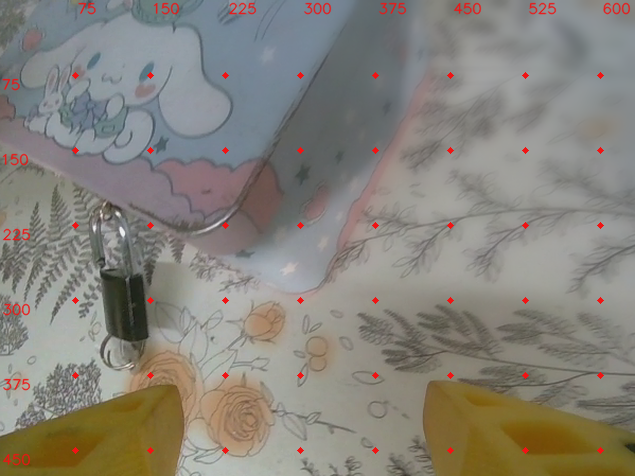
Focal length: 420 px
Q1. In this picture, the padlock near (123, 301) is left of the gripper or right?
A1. Left.

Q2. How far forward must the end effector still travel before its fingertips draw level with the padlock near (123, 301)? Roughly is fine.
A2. 8 centimetres.

